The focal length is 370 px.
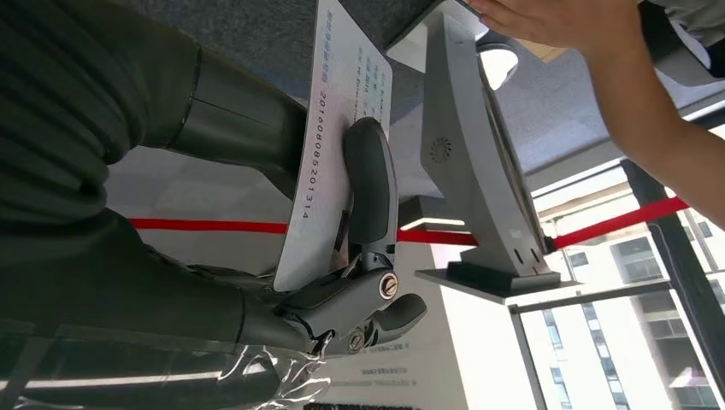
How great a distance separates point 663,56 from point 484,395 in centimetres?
283.0

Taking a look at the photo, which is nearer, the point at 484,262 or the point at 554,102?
the point at 484,262

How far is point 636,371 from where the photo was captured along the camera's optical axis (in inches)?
117.03

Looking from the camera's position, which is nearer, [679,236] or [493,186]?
[493,186]

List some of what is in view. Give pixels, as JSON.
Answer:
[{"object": "white ID card", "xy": [338, 128]}]

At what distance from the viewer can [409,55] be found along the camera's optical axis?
59.49 inches

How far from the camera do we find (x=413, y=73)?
1689 millimetres

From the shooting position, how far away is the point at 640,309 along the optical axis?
9.869 feet

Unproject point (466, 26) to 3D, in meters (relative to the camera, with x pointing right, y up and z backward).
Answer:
(0.410, 0.717, -1.429)

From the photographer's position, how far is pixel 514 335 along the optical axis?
11.488ft

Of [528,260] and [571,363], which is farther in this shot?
[571,363]

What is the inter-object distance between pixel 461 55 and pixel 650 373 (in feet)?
10.212

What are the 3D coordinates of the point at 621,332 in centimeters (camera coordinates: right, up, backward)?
(220.1, -103.7, -307.6)

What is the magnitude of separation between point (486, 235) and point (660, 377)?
2.900m

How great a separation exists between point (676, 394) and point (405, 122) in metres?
2.953

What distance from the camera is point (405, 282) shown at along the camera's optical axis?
3.307m

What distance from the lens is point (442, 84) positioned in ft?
4.239

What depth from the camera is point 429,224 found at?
11.385 ft
